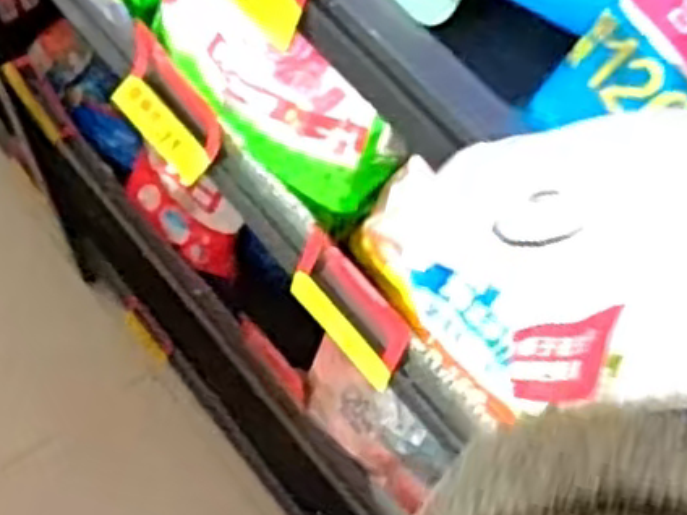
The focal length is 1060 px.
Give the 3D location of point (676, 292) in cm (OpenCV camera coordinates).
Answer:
(7.6, 0.8, 24.3)

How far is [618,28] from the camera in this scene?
405 mm

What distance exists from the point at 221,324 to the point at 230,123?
1.413ft

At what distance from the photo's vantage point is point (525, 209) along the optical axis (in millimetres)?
264

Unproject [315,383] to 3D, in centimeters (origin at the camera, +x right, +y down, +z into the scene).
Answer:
(-2.8, 12.4, 103.4)

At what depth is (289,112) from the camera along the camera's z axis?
689mm

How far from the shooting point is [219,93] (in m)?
0.713

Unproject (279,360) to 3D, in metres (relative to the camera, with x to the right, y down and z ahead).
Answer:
(-0.064, 0.102, 1.039)

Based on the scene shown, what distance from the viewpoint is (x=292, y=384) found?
1.038 metres

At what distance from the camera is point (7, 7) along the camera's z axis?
1226 mm

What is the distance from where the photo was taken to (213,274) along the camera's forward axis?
3.676ft

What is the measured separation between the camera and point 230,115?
0.714 m

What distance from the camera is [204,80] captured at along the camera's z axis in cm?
72.6
